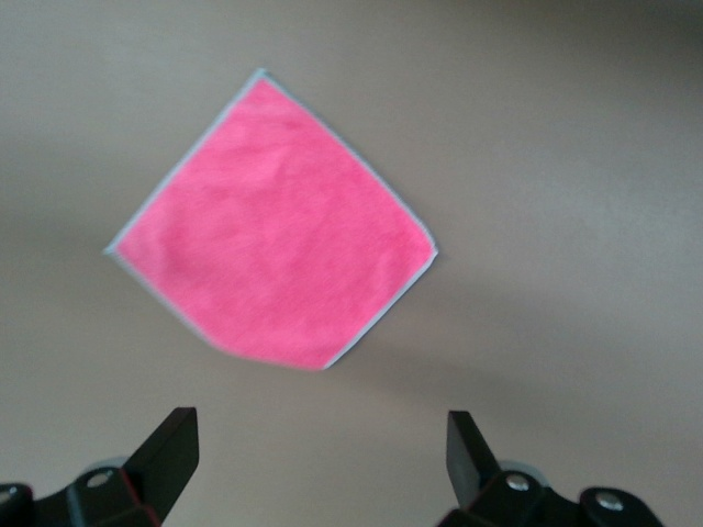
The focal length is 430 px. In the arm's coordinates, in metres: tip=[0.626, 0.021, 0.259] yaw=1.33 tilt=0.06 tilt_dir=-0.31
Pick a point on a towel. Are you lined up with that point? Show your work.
Towel: at (275, 242)
Where the gripper would land: (341, 277)
Gap right in the picture ≈ -0.065 m
Gap up in the picture ≈ 0.037 m
Picture right, in the arm's axes = (cos(yaw), sin(yaw)) = (cos(1.33), sin(1.33)) = (0.238, 0.971)
Picture up, in the arm's axes = (-sin(yaw), cos(yaw)) = (-0.971, 0.238)
Move = gap right × picture right + gap up × picture up = -0.065 × (0.238, 0.971) + 0.037 × (-0.971, 0.238) = (-0.051, -0.054) m
New position = tip + move = (0.626, 0.021) + (-0.051, -0.054) = (0.575, -0.033) m
Length of the move = √((-0.051)² + (-0.054)²) = 0.074 m
Lined up (within 0.02 m)? 0.074 ≥ 0.02, so no
